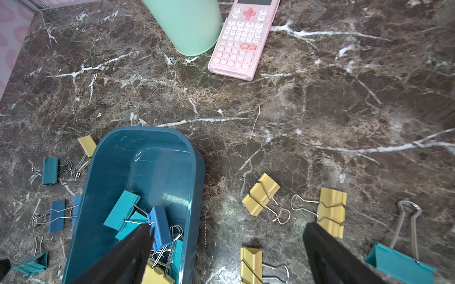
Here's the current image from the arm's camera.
With only rightward moves allowed in the camera's view, which of the pink calculator seen at column 236, row 56 or the teal binder clip seen at column 120, row 213 should be moved to close the gap between them?
a: the pink calculator b: the teal binder clip
=> b
On a mirror-reversed display of this view, which side of the blue clip seen at column 157, row 218 would the pink calculator seen at column 236, row 56 show up on, right or left?
a: right b: left
=> b
Which side of the teal binder clip seen at column 120, row 213 would you tap to send it away from the middle of the picture, left or right?
a: right b: left
=> a
Using screen coordinates where y increases downward, is the dy needed to move a cursor from the blue clip seen at column 157, row 218 to the pink calculator seen at column 236, row 56 negative or positive?
a: negative b: positive
=> a
